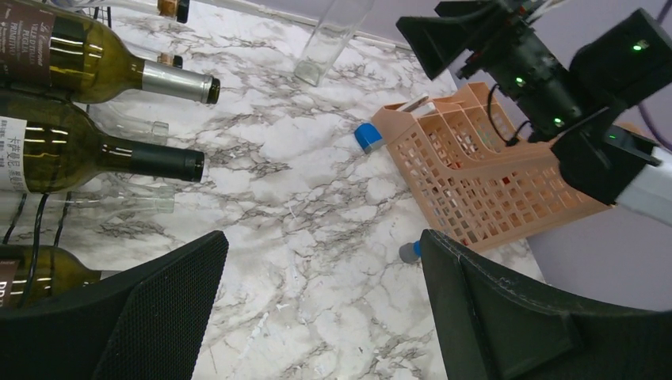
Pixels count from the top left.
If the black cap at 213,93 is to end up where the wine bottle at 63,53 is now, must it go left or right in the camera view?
Left
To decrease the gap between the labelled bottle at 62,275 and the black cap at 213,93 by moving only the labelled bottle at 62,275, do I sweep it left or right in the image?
Right
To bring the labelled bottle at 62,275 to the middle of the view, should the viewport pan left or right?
Left
